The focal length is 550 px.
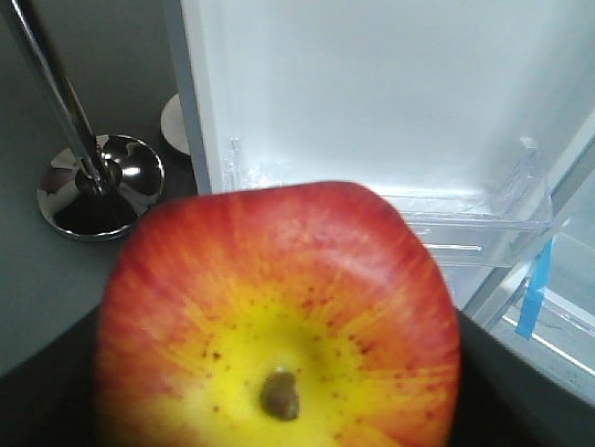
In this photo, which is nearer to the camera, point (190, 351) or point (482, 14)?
point (190, 351)

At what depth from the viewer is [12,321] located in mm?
1191

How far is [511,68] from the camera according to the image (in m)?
0.424

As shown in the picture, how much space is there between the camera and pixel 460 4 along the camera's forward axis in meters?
0.376

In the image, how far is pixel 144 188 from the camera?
133.7cm

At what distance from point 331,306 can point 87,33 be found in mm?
1874

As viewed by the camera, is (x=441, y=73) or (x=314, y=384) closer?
(x=314, y=384)

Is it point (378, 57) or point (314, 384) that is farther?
point (378, 57)

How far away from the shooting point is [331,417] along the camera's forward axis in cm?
8.9

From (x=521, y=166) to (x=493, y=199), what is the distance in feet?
0.156

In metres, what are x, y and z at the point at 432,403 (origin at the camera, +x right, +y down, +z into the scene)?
(0.019, 0.025, 0.079)

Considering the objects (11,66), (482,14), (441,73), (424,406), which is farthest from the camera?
(11,66)

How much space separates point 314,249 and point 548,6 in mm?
367

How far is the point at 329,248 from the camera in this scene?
0.294ft

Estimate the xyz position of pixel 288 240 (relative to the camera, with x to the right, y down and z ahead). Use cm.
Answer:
(-0.1, 0.3, 8.9)

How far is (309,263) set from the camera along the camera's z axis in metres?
0.089

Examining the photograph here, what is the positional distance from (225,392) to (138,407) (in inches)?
0.60

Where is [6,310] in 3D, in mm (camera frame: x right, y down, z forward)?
(-644, 193, 1203)

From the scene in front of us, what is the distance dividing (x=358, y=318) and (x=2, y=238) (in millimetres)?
1411

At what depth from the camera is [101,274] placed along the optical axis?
1.222 meters

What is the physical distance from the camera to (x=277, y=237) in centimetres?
8.9

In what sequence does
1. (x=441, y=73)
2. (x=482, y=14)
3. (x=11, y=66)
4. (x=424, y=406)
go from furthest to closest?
(x=11, y=66) → (x=441, y=73) → (x=482, y=14) → (x=424, y=406)
